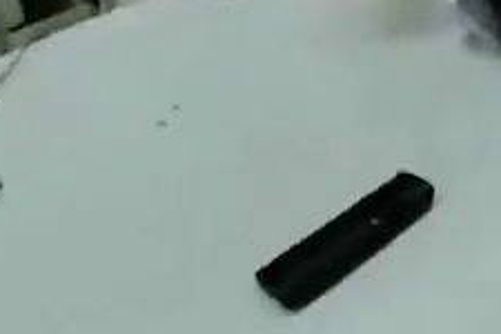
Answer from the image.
(1) please estimate depth for the big white table at (145, 239)
Roughly is fine. Tell me briefly.
Solution: Close to 367 mm.
(2) Would you mind estimating how wide the black remote control at (346, 239) is? Roughly is fine. Answer in a sentence.
Solution: That'd be about 38 mm.
(3) Work out how far the black remote control at (346, 239) is from the camera's viewpoint. Roughly is fine. Answer in a sentence.
Solution: The depth is 321 mm.
(4) What distance is there between the big white table at (145, 239) and the black remote control at (346, 239)? Roughly is fine. Tell me briefly.
Solution: Estimated: 162 mm.
